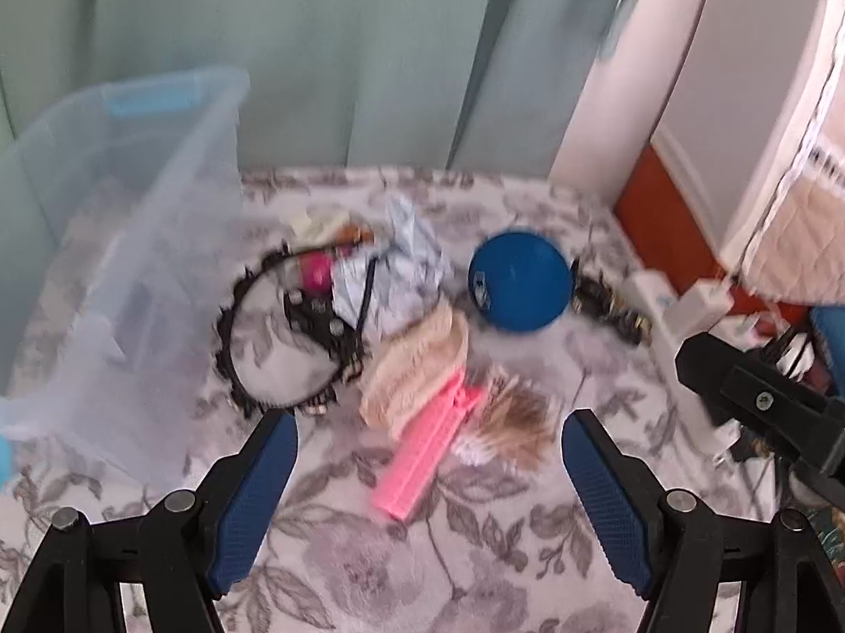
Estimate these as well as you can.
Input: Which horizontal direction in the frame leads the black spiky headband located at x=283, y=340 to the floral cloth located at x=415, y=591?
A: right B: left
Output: A
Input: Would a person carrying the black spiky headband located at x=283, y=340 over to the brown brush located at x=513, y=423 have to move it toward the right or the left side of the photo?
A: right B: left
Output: A
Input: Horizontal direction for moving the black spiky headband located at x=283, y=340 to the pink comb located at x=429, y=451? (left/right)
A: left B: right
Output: B
